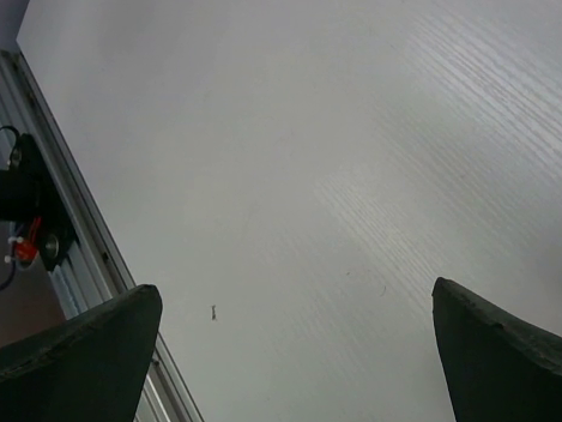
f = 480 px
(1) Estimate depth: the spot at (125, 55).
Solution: 51.1 cm
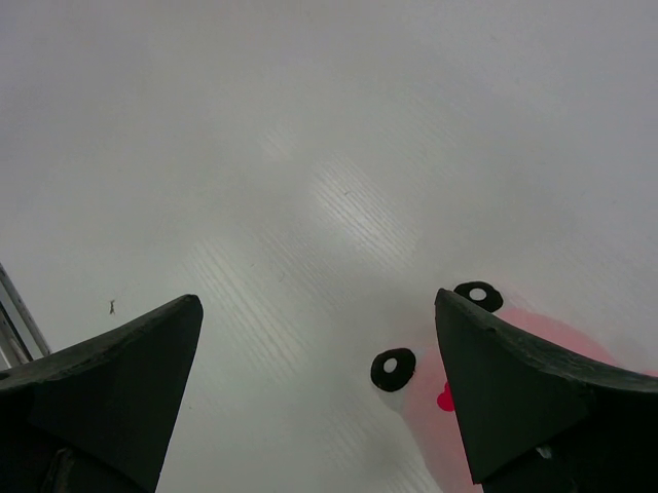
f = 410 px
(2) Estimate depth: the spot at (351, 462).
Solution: 28.1 cm
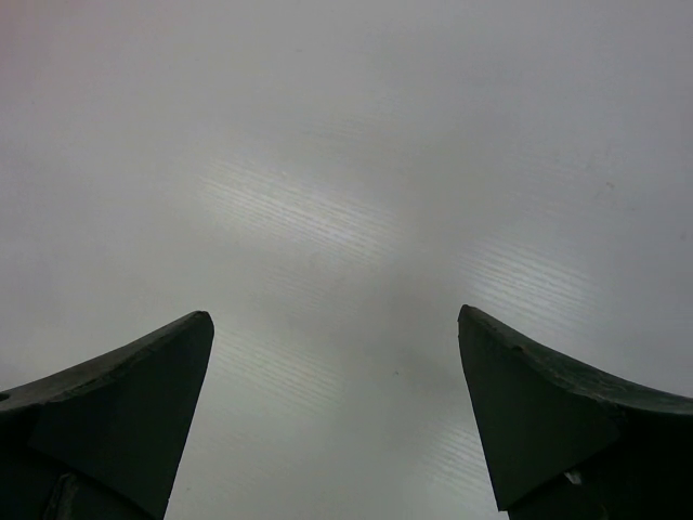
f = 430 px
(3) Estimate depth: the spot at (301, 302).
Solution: 33.9 cm
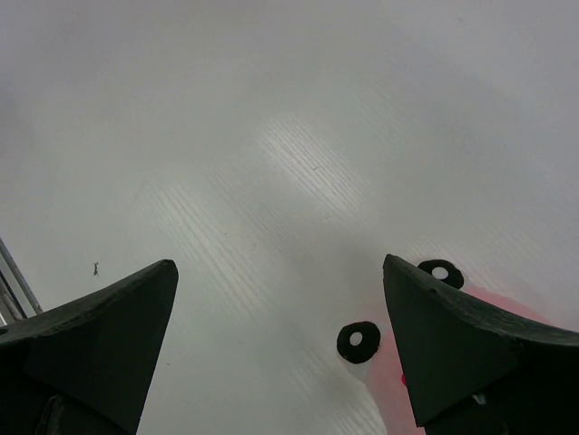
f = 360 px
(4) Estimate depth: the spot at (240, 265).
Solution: 30.3 cm
